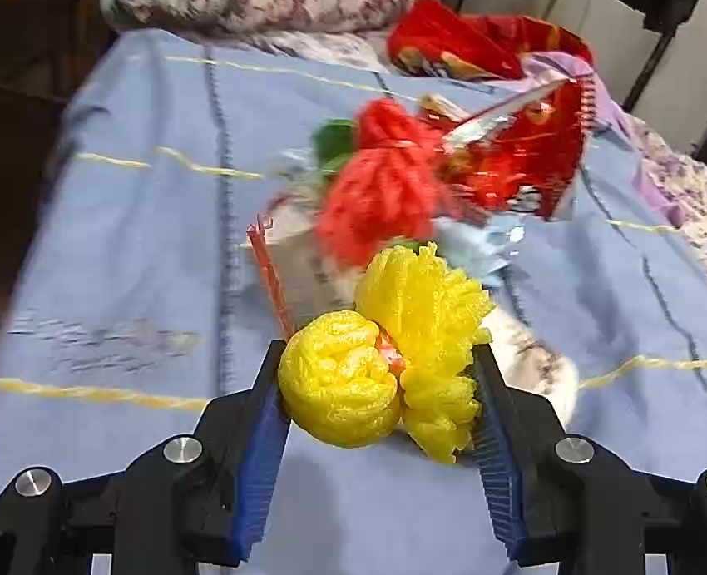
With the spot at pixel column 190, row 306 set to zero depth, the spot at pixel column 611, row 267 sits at 4.3 inches.
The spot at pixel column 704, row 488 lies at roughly 2.5 inches from the camera.
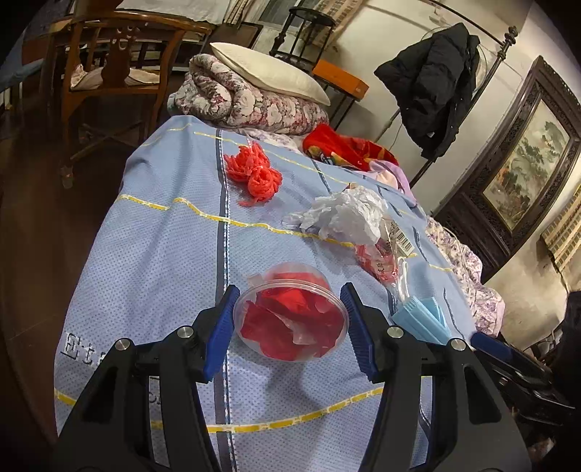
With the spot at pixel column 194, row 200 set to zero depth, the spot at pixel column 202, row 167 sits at 1.4 inches.
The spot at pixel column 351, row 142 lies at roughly 40.2 inches from the camera.
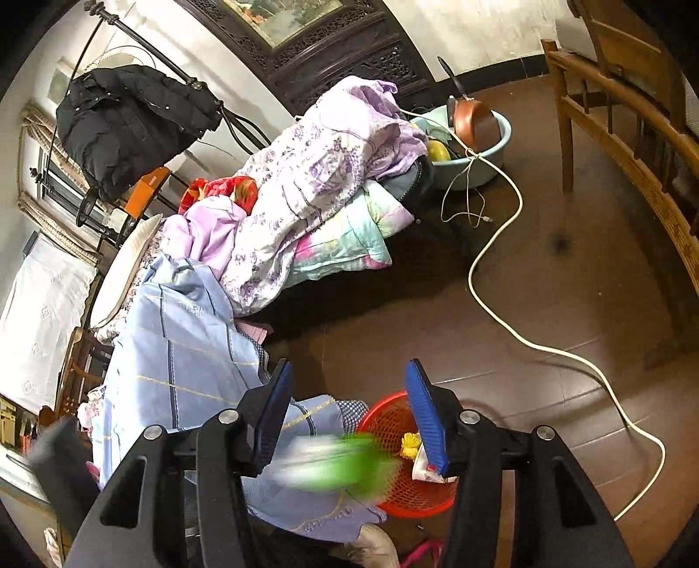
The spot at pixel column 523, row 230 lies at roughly 22.7 inches from the camera.
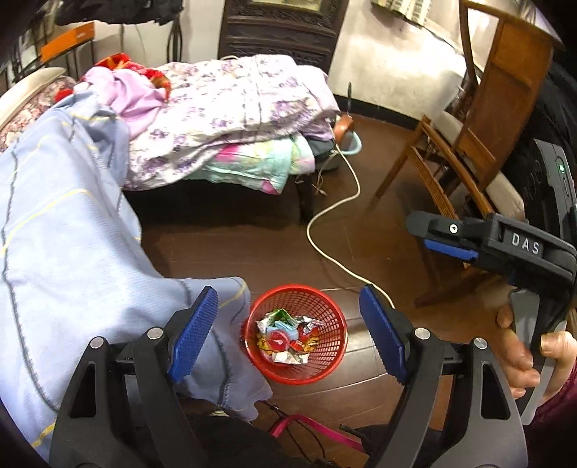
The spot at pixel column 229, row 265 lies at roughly 25.2 inches from the camera.
